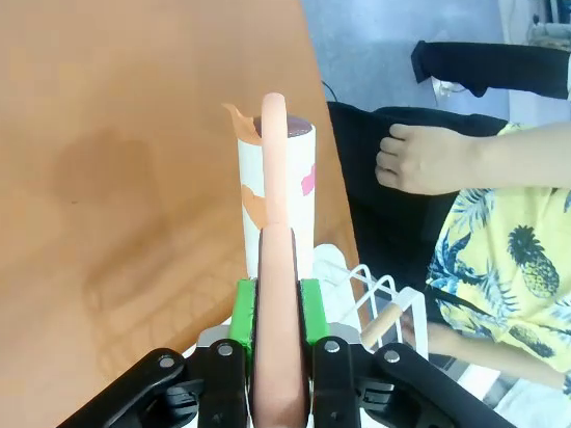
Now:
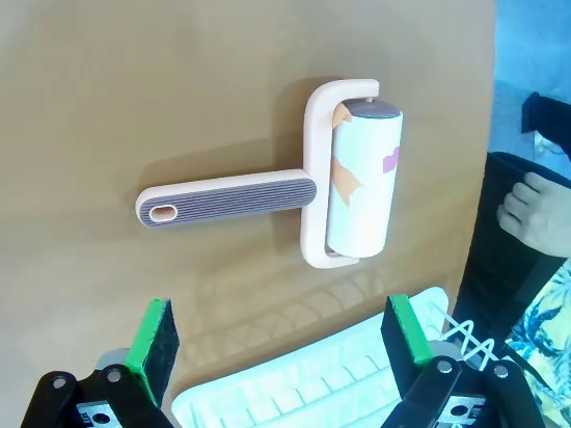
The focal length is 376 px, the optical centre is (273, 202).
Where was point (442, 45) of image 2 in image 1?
[237, 28]
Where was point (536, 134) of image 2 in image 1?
[433, 80]
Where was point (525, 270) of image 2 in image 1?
[422, 211]
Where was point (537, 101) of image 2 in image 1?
[424, 48]
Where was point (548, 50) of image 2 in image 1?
out of view
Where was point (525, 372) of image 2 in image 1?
[460, 306]
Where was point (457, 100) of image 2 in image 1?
[271, 72]
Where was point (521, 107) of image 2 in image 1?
[410, 59]
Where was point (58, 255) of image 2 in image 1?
out of view
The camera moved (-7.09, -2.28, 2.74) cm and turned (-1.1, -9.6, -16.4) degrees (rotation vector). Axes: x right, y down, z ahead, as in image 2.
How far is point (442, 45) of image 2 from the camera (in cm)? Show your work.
Same point in image 1: (237, 28)
Lens distortion: too large to triangulate
Estimated depth: about 25.4 cm
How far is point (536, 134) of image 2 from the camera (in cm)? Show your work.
Same point in image 1: (433, 80)
Lens distortion: too large to triangulate
Estimated depth: about 153.8 cm
